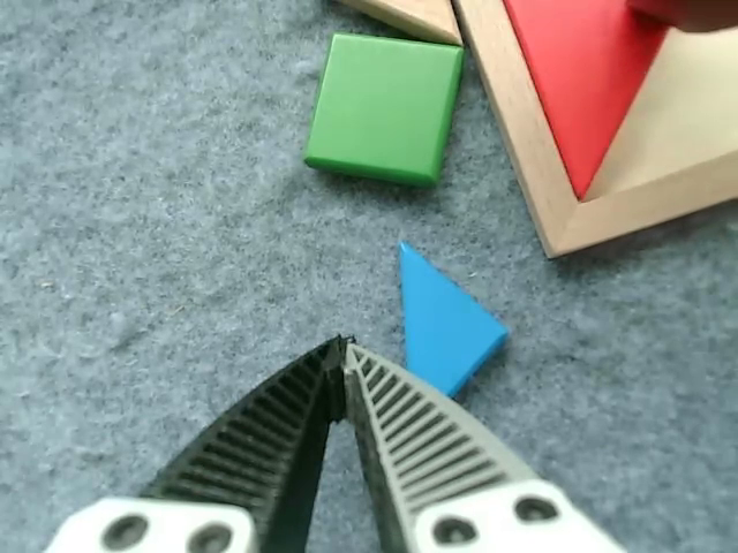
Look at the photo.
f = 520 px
From the lens, the green square at column 386, row 107 is about thirteen centimetres away.
The distance from the camera to the blue triangle at column 445, row 322 is thirteen centimetres.
The image puts the spot at pixel column 269, row 179 at a depth of fifteen centimetres.
From the viewpoint of this photo, the spot at pixel column 459, row 440 is nine centimetres away.
